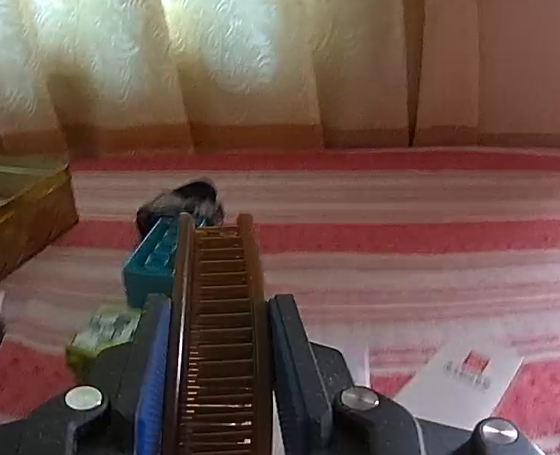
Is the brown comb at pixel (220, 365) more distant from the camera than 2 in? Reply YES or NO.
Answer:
YES.
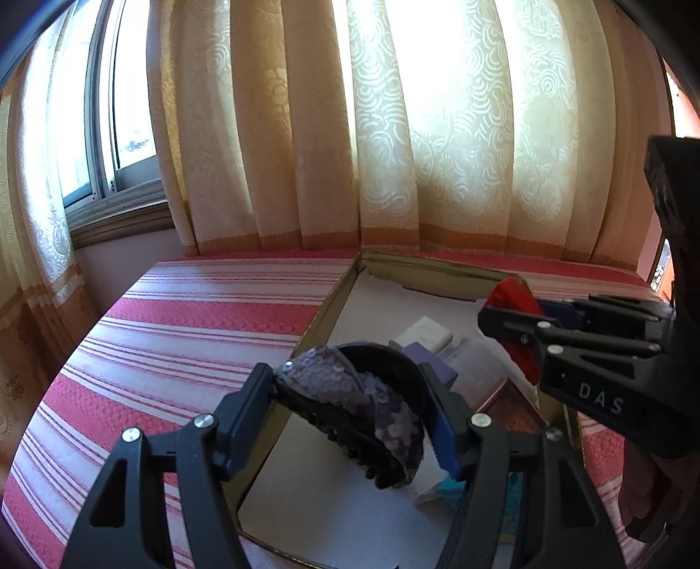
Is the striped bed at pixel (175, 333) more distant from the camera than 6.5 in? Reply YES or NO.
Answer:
YES.
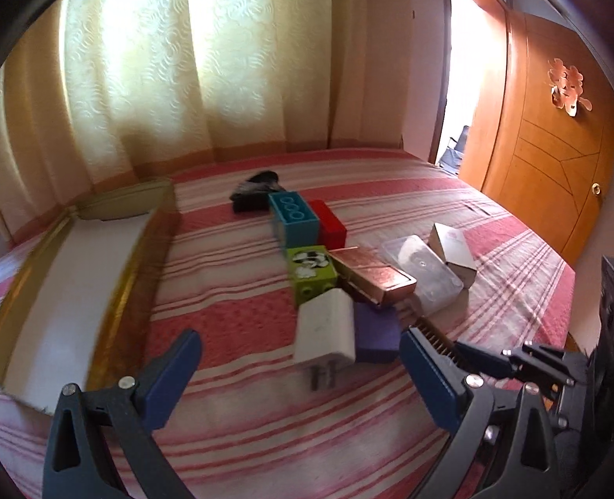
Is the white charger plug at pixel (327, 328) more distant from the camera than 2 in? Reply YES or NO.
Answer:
YES.
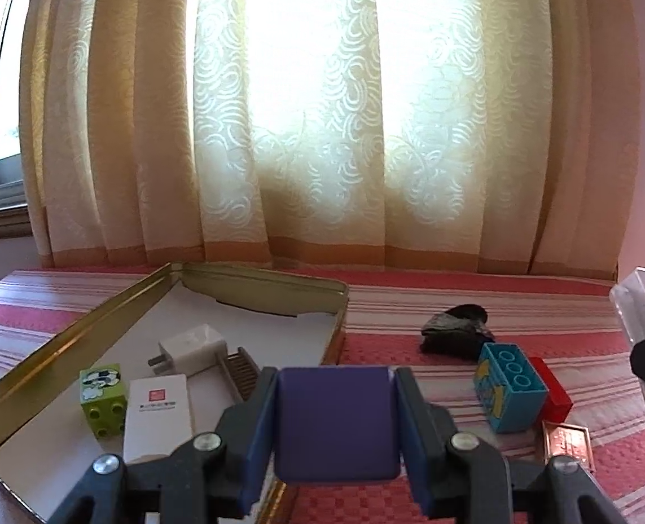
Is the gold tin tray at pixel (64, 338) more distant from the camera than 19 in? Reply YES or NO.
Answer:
NO.
